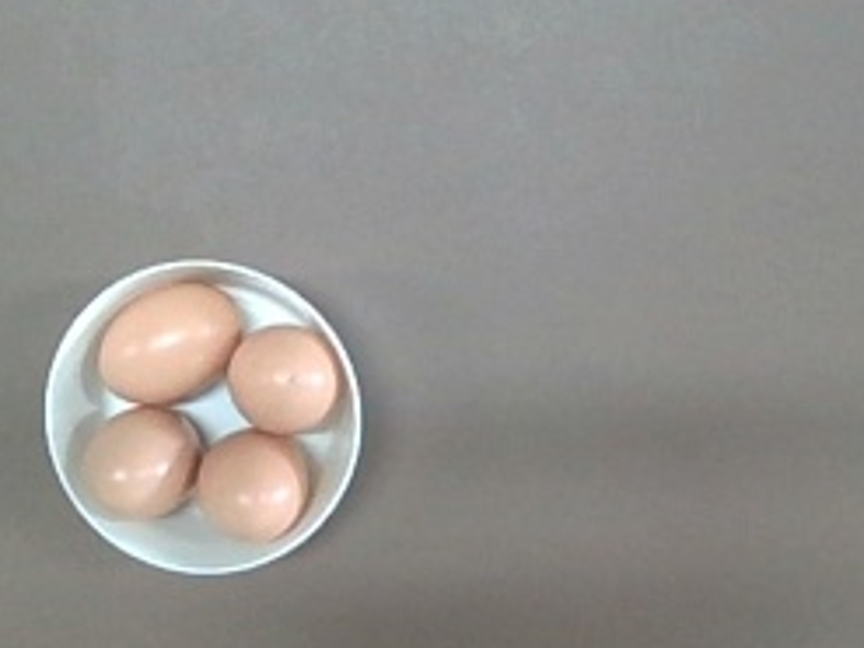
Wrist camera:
**Question:** Suppose the arm on whichever side of the frame is closer handles the bowl located at (78, 404). Is that the right-side arm?
[A] no
[B] yes
**Answer:** [A]

**Question:** Someone directly behind the camera, looking where it looks, wants to face the bowl located at (78, 404). Should they turn left or right?
[A] left
[B] right
**Answer:** [A]

**Question:** To fill a windowsill from end to end, which would you need a greater number of, the bowl located at (78, 404) or the egg located at (169, 341)?
[A] the egg
[B] the bowl
**Answer:** [A]

**Question:** Centered and lined up on top of the bowl located at (78, 404), would the egg located at (169, 341) extend past both ends of it?
[A] yes
[B] no
**Answer:** [B]

